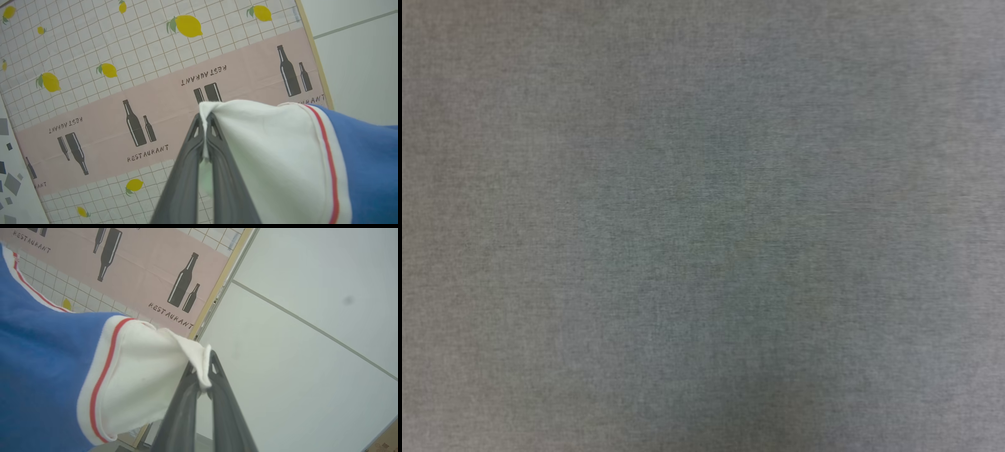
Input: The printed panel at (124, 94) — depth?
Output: 56.5 centimeters.
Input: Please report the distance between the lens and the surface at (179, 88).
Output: 55.1 centimeters.
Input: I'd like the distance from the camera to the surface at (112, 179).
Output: 59.2 centimeters.
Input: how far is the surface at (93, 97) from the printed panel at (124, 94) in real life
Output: 12.5 centimeters.
